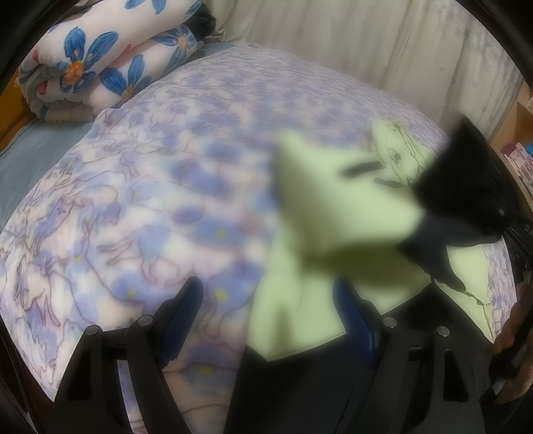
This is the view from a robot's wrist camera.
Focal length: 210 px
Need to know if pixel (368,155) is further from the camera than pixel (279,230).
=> Yes
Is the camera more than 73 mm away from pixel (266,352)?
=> Yes
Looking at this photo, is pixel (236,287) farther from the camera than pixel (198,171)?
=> No
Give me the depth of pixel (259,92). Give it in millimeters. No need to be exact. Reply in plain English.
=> Its depth is about 472 mm.
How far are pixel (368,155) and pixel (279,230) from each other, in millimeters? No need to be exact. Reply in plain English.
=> Close to 296 mm.
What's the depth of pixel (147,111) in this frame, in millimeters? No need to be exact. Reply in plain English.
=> Roughly 344 mm.
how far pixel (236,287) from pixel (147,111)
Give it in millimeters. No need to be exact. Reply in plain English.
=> About 414 mm, straight-line.
